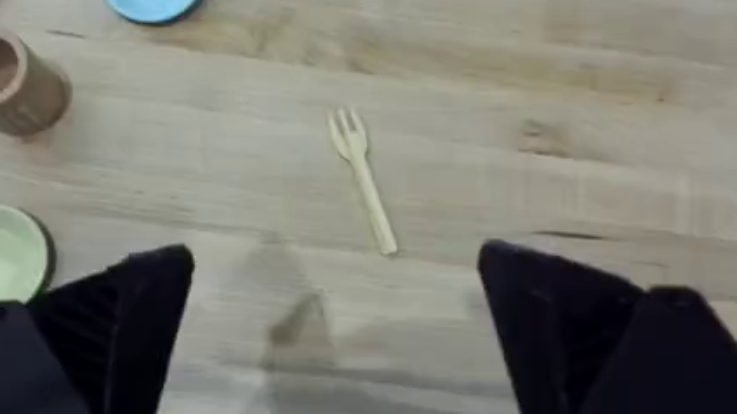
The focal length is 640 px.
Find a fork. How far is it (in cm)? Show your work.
Pixel: (360, 180)
Edge pixels: (337, 108), (399, 250)
Apparent span = √((399 − 337)² + (250 − 108)²) = 155 px
Actual span ≈ 11.5 cm
Distance = focal length × actual span ÷ apparent span = 640 × 11.5 ÷ 155 = 47.5 cm
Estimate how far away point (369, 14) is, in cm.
49.3
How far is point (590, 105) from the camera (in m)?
0.484
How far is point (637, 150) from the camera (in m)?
0.478
